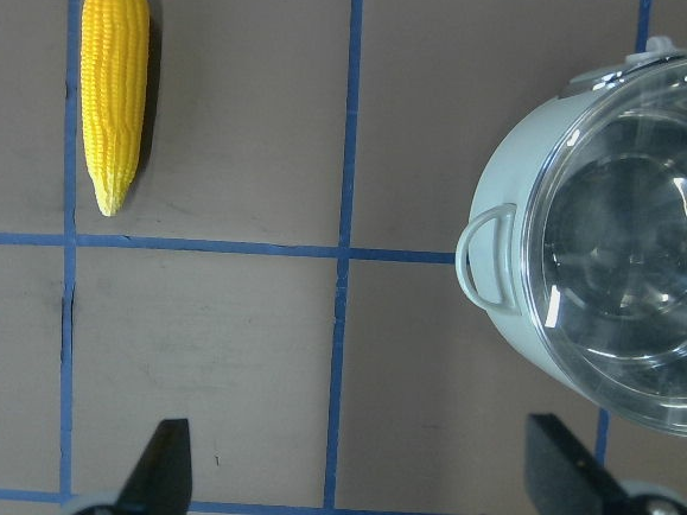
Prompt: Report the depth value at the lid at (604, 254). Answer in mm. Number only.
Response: 431

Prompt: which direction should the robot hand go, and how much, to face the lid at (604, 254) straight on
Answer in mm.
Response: 219 to the right / 11 up

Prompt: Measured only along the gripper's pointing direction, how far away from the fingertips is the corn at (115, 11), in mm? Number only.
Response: 289

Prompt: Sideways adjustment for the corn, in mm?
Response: 164 to the left

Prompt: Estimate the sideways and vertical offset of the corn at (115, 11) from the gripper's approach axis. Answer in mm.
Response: 164 to the left / 200 up

